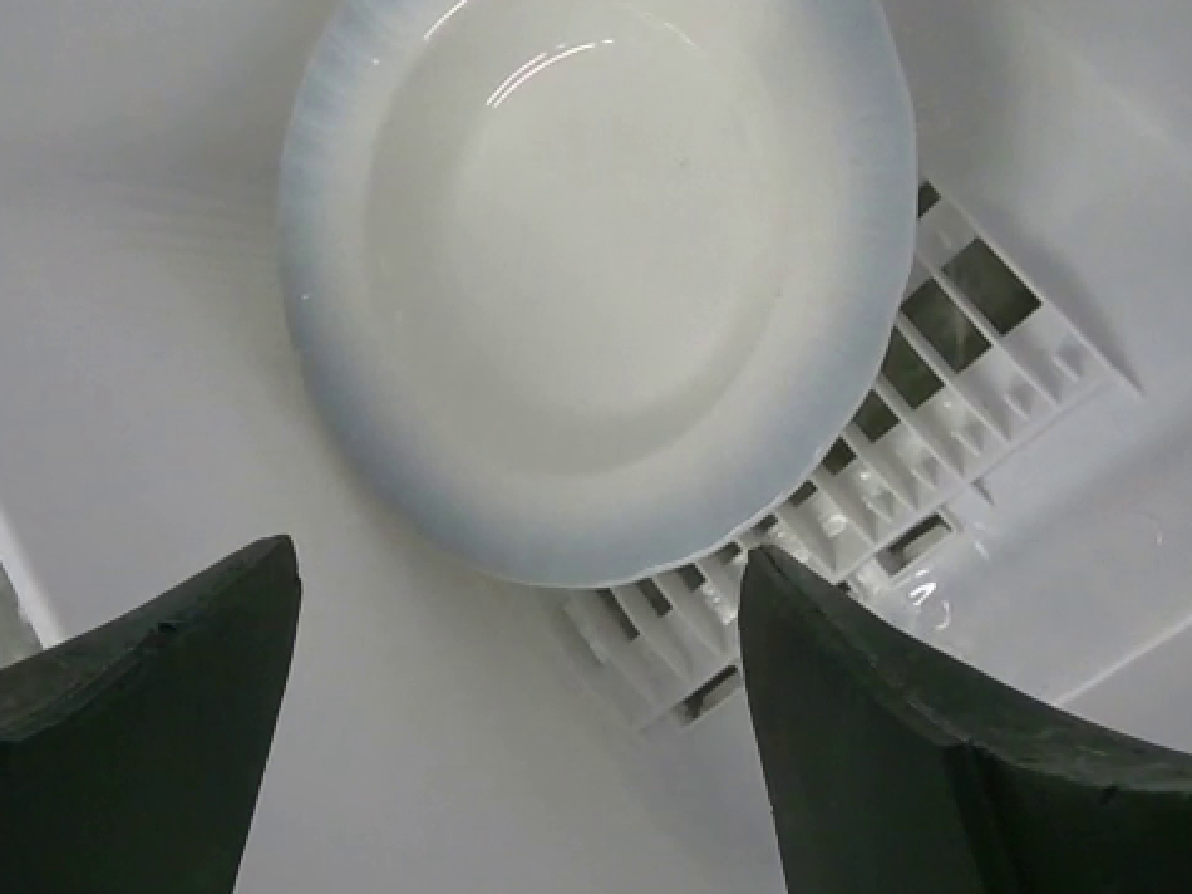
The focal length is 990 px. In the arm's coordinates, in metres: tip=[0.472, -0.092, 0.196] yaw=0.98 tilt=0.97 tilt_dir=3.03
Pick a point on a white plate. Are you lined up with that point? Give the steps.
White plate: at (603, 159)
Where the gripper would land if lowered vertically: (841, 484)
Offset right in the image ≈ -0.077 m
Offset up in the image ≈ 0.099 m
Image right, in the arm's axes = (cos(yaw), sin(yaw)) = (cos(0.98), sin(0.98)) = (0.557, 0.830)
Image up, in the arm's axes = (-sin(yaw), cos(yaw)) = (-0.830, 0.557)
Move = offset right × image right + offset up × image up = -0.077 × (0.557, 0.830) + 0.099 × (-0.830, 0.557) = (-0.125, -0.009) m
New position = tip + move = (0.472, -0.092) + (-0.125, -0.009) = (0.347, -0.101) m
Distance to move = √((-0.125)² + (-0.009)²) = 0.125 m
Lined up (within 0.02 m)? 0.125 ≥ 0.02, so no
